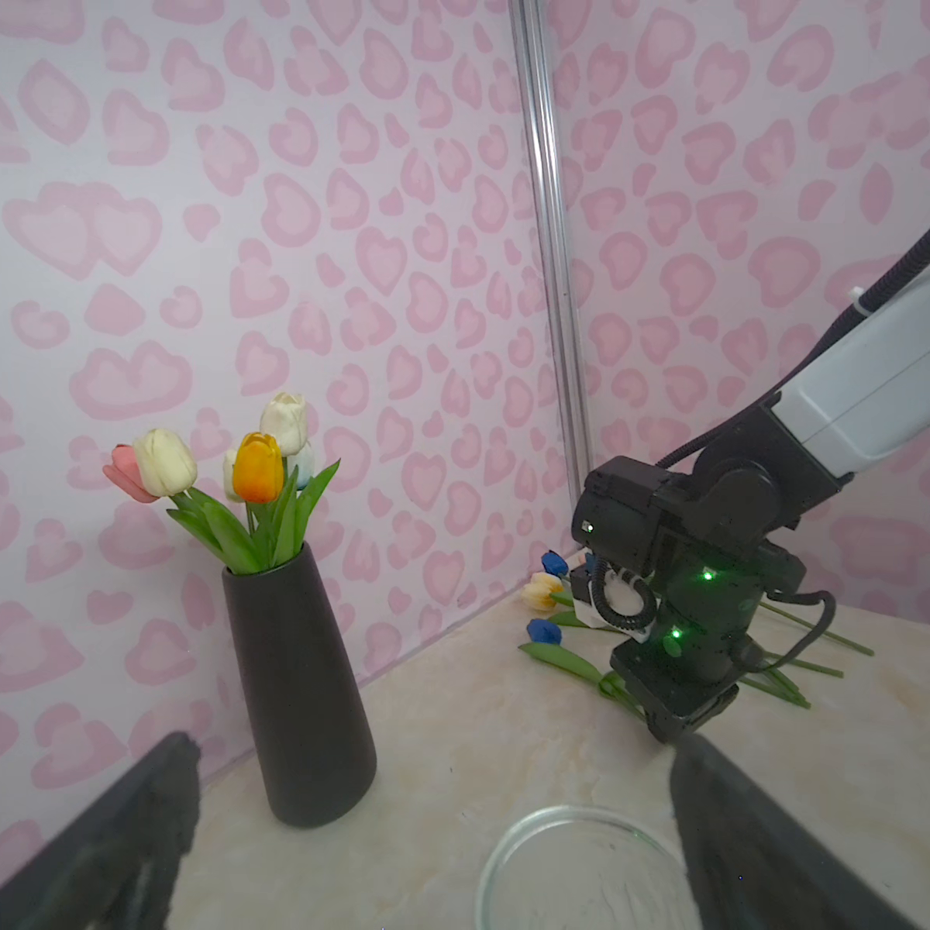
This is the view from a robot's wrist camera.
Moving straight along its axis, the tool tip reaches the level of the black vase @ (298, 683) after 23.6 centimetres.
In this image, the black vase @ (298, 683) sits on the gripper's left.
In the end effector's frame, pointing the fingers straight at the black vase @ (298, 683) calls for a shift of 9.9 centimetres left and 24.2 centimetres down.
